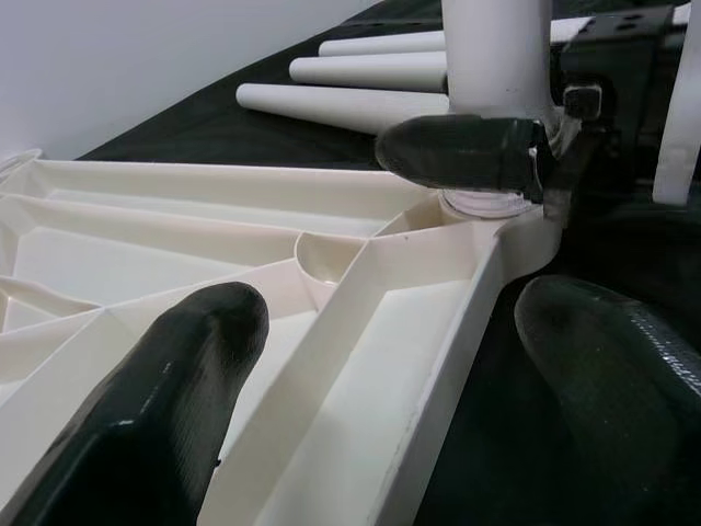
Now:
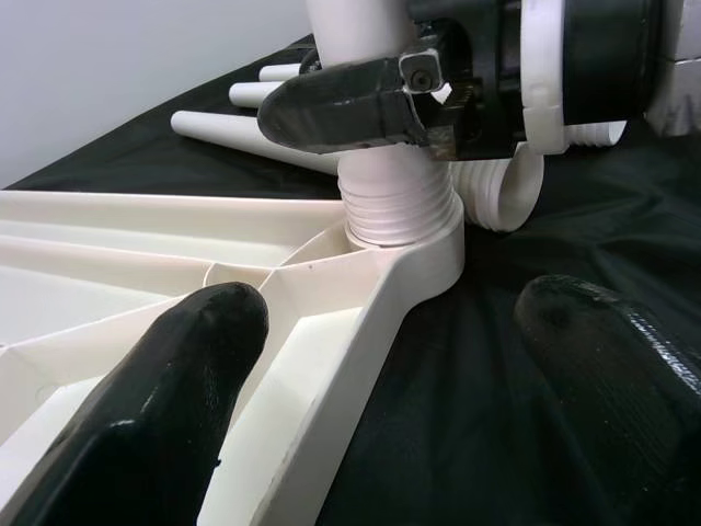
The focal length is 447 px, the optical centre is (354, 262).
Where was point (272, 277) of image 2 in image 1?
[366, 248]
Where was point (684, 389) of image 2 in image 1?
on the gripper
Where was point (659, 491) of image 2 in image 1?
on the gripper
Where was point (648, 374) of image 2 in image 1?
on the gripper
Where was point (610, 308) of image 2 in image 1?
on the gripper
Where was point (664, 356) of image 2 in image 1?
on the gripper
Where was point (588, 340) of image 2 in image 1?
on the gripper
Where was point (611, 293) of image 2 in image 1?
on the gripper
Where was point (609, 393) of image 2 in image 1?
on the gripper
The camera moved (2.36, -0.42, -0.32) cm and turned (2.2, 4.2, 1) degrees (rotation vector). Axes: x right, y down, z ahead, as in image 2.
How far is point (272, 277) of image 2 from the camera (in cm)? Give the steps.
In image 1: (366, 248)
Lens distortion: small
With the camera's turn undone = (366, 248) rotated by (-2.2, -4.2, -1) degrees = (333, 265)
Shift in x = 333 − 272 = 61 px
Pixels from centre = 333 − 354 = -21 px
Depth = (focal length × move right − pixels from centre × move ahead) ÷ shift = (447 × 2.36 − (-21) × (-0.32)) ÷ 61 = (1054.92 − 6.72) ÷ 61 = 1048.2 ÷ 61 = 17.2 cm
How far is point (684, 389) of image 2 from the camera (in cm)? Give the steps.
In image 1: it moves with the camera, so can't triangulate
Estimated depth ≈ 6.0 cm
